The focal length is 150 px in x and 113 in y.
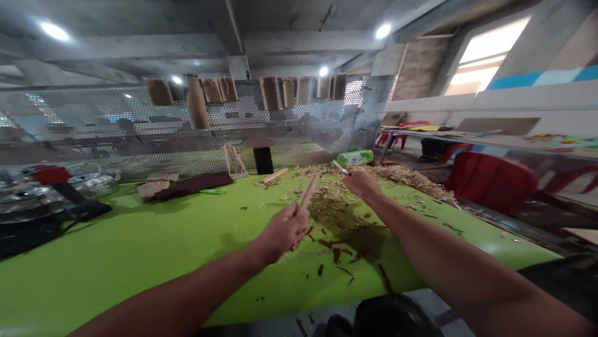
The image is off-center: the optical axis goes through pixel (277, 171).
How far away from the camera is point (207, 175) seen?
75.4 cm

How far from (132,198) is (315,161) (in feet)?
2.798

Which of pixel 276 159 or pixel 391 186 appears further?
pixel 276 159

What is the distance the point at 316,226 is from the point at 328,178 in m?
0.331

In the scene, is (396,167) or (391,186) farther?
(396,167)

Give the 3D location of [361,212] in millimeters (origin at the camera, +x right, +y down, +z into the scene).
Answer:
(238, 154, 421)

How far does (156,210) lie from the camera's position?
19.01 inches

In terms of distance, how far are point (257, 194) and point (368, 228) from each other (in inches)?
14.21

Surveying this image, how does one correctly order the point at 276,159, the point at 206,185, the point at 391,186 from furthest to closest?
the point at 276,159, the point at 206,185, the point at 391,186

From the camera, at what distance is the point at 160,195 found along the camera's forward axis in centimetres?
56.0

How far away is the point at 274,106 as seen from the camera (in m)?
0.591

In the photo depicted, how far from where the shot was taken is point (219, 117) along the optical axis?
233.43 inches

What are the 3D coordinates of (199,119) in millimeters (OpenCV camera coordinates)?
(-288, -251, 545)

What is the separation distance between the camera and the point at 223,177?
719 mm

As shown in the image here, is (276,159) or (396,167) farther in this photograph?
(276,159)

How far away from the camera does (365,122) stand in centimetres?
70.5

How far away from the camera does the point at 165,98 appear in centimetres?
51.2

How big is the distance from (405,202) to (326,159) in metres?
0.479

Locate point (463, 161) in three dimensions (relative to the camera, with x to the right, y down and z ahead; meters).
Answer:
(1.221, -0.080, 0.970)

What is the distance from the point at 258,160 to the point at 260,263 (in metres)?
0.558

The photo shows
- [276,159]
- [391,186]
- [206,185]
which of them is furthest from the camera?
[276,159]

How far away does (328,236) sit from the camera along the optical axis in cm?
34.5

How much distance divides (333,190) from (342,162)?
0.272 meters
